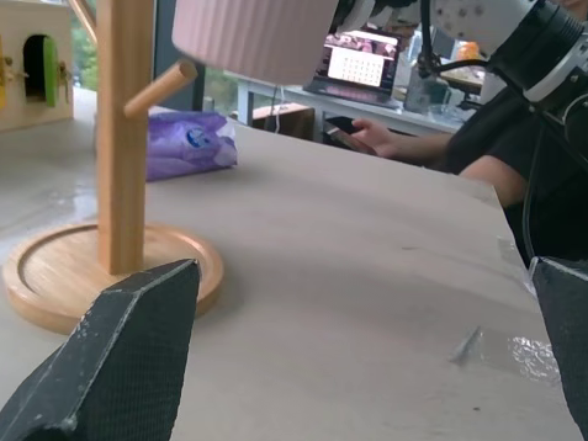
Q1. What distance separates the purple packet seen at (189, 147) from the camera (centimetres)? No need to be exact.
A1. 48 centimetres

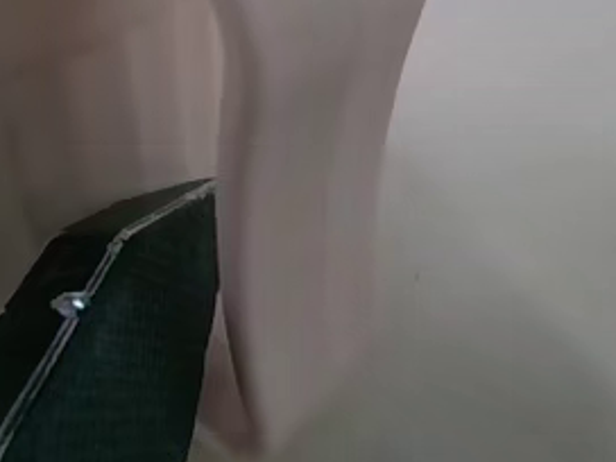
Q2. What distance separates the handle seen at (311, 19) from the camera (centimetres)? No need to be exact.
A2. 6 centimetres

